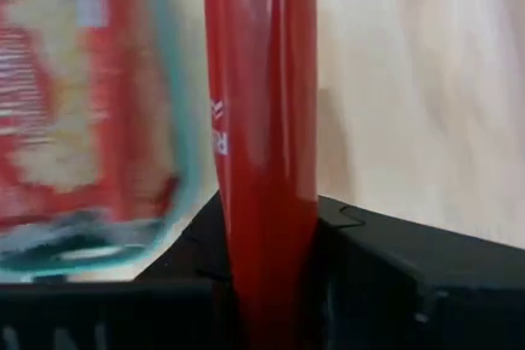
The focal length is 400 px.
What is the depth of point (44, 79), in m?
0.215
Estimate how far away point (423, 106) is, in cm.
22.8
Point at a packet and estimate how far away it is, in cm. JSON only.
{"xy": [257, 106], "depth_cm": 5.8}
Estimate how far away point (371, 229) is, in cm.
6.3
